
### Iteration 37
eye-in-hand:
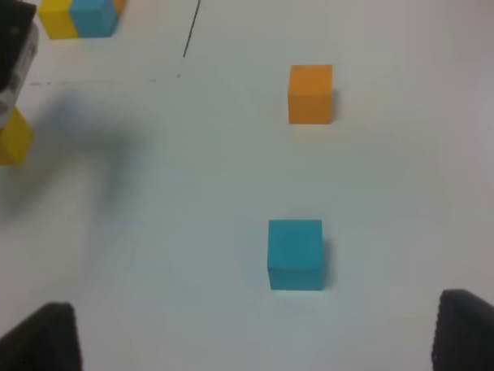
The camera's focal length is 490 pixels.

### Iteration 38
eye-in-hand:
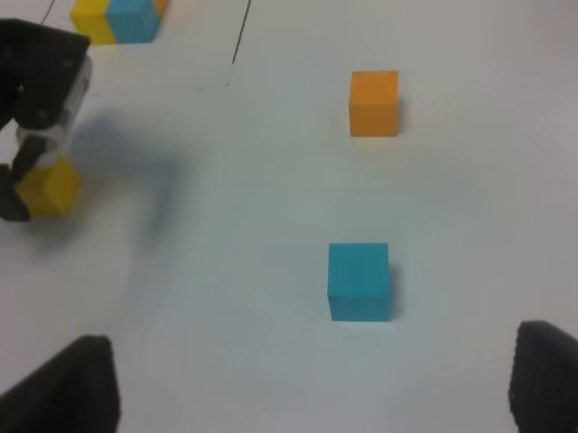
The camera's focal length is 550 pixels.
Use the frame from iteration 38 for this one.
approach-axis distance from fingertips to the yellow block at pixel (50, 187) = 32cm
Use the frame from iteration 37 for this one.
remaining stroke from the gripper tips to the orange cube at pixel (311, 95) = 36cm
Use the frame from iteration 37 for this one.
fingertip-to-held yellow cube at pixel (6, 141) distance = 35cm
